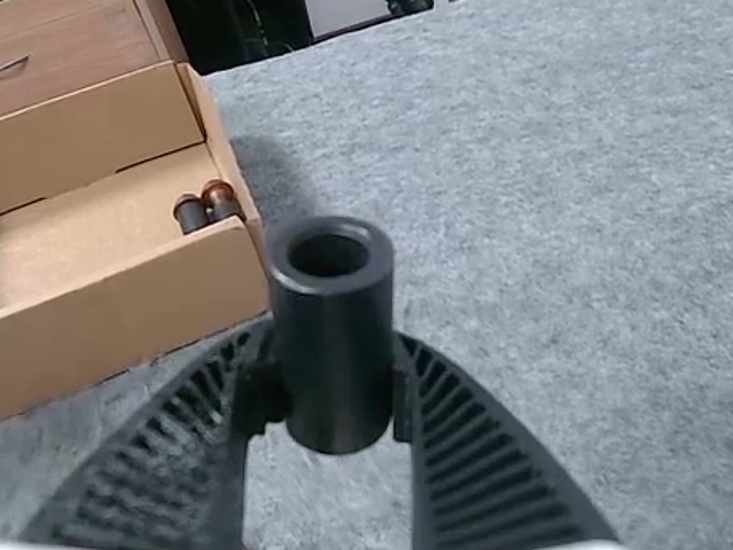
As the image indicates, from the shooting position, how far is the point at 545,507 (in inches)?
3.49

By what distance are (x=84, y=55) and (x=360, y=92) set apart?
745 millimetres

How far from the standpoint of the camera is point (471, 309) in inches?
14.16

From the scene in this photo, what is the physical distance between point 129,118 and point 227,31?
1003 millimetres

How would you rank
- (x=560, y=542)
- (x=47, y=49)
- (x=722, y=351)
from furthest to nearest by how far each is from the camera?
(x=47, y=49), (x=722, y=351), (x=560, y=542)

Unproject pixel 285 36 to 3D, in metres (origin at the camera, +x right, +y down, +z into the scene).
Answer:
(-0.176, -0.516, 1.549)

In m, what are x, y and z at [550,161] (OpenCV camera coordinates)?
(0.106, -0.065, 0.416)

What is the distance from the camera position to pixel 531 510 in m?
0.09

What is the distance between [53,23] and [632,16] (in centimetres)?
87.0

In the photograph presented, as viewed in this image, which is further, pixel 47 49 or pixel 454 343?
pixel 47 49

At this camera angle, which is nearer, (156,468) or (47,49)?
(156,468)

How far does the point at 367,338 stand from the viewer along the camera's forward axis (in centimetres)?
11.6

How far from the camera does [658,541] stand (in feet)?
0.90

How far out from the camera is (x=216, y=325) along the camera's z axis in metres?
0.38

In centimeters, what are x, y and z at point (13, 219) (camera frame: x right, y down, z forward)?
(-24.2, -3.8, 50.5)

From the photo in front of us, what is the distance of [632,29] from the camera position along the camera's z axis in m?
0.48

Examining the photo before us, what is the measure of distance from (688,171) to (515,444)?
335 mm

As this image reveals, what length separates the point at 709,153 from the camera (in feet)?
1.28

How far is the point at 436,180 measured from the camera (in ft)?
1.40

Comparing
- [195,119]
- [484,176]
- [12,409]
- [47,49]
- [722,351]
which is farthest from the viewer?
[47,49]

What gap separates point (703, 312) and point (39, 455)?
319 millimetres

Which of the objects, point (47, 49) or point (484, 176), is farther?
point (47, 49)

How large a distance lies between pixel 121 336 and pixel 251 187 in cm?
14.3
